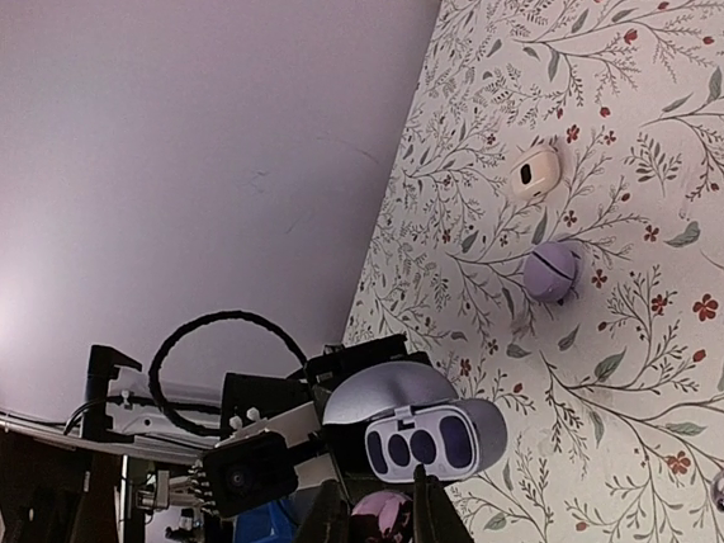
What's the straight distance from the spot at (155,203) over to the spot at (393,416), in centimetres? Roughly is fine. Format: JSON
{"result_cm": 65}
Guess how far the spot at (708,395) is from the lens. Use centimetres. Roughly is fine. Format: JSON
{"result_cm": 19}
camera to the spot at (76,533) longer than camera to the spot at (600,114)? Format: JSON
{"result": true}
depth from camera for the spot at (155,203)
Use centimetres. Roughly is fine. Format: JSON
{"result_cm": 68}
What is the depth separation between the spot at (600,407) and the spot at (219,22), the farther of the two, in centimetres? Roughly is fine. Format: JSON
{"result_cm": 36}
Can you tell how far the spot at (393,416) is from the camera, in centimetres? Roughly is fine. Format: JSON
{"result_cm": 16}
